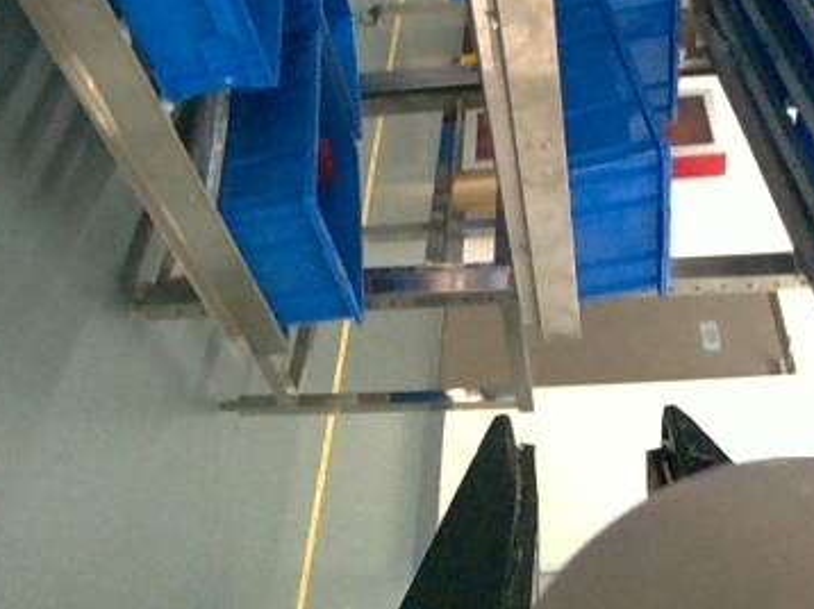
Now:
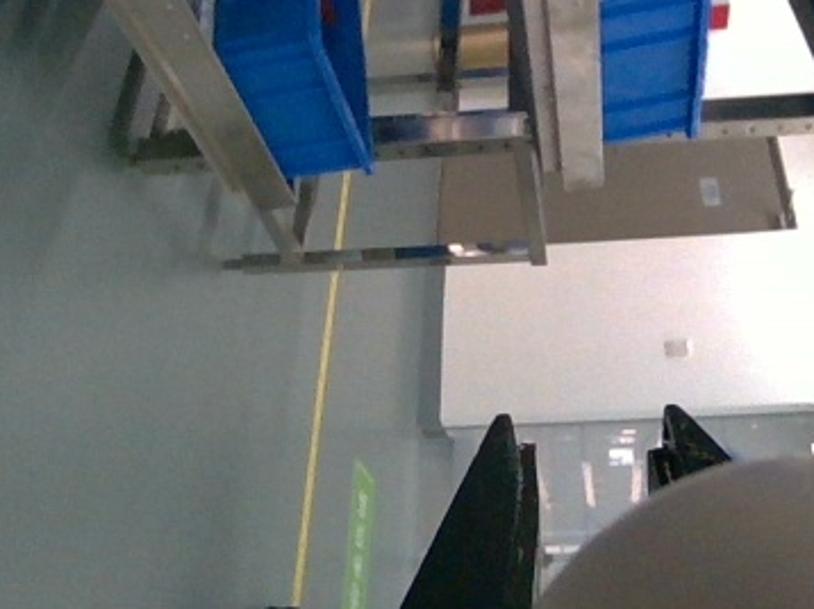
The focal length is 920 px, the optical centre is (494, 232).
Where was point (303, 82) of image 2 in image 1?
[298, 239]
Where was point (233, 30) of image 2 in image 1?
[235, 191]
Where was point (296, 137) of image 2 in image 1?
[291, 288]
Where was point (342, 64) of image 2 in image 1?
[336, 221]
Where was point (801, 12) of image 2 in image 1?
[768, 176]
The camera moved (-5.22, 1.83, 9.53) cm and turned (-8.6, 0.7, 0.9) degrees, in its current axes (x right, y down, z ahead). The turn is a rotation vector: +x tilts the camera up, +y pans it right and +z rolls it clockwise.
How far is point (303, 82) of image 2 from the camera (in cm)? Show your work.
Match in image 1: (298, 239)
Lens distortion: small
Corrected for the turn = (298, 239) rotated by (8.6, -0.7, -0.9) degrees = (283, 103)
Disparity in y = 103 - 82 = 21 px
Pixels from centre = 103 - 232 = -129 px
Depth = (focal length * move down - pixels from centre * move ahead) / disparity = (920 * 1.83 - (-129) * 9.53) / 21 = (1683.6 - (-1229.37)) / 21 = 2912.97 / 21 = 138.7 cm
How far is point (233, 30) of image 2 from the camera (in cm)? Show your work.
Match in image 1: (235, 191)
Lens distortion: small
Corrected for the turn = (235, 191) rotated by (8.6, -0.7, -0.9) degrees = (216, 55)
Disparity in y = 55 - 30 = 25 px
Pixels from centre = 55 - 232 = -177 px
Depth = (focal length * move down - pixels from centre * move ahead) / disparity = (920 * 1.83 - (-177) * 9.53) / 25 = (1683.6 - (-1686.81)) / 25 = 3370.41 / 25 = 134.8 cm
